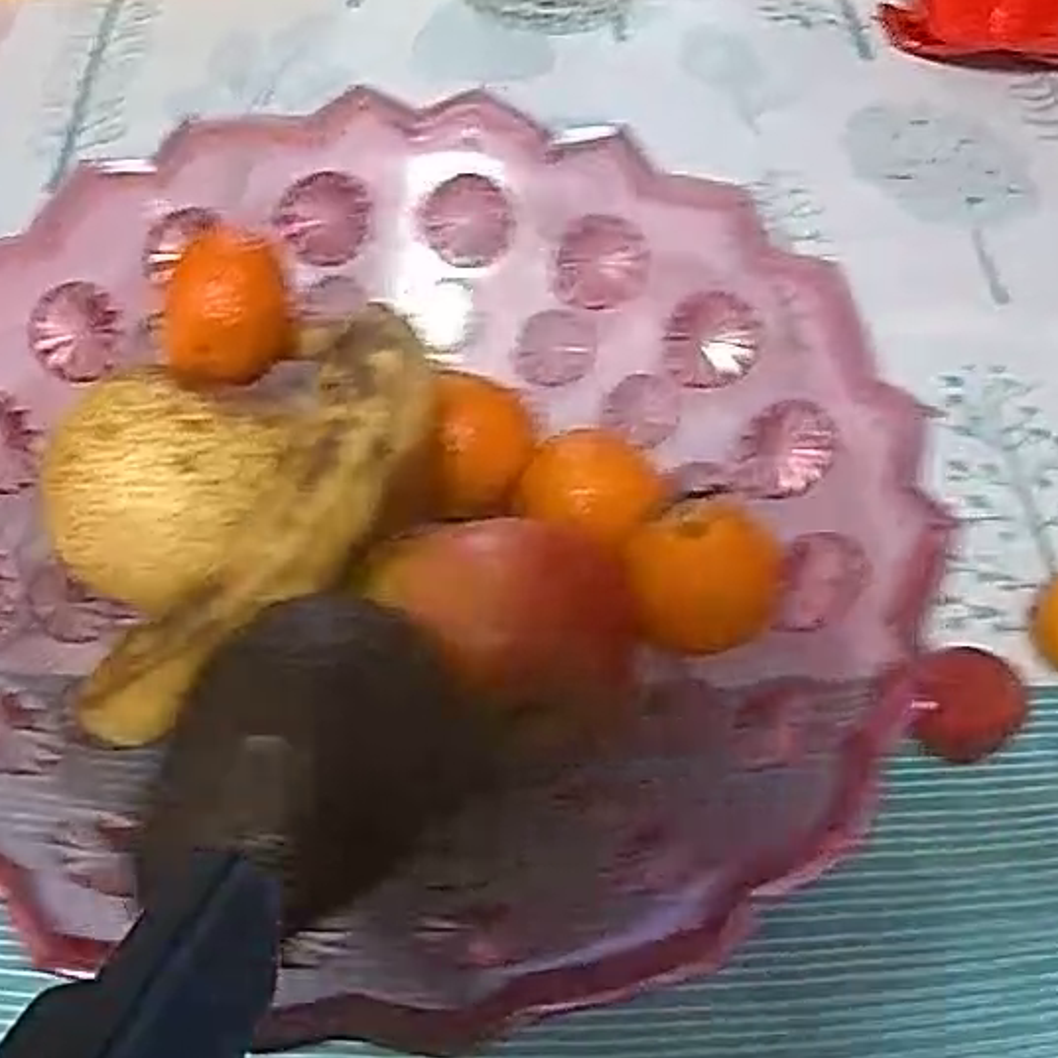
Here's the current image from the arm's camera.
the small orange at (710, 562) width, estimated: 3.8 centimeters
the small orange at (710, 562) ↔ the pink fruit bowl at (621, 294) distance: 10.9 centimeters
nearest pick (the pink fruit bowl, the small orange at (710, 562)): the small orange
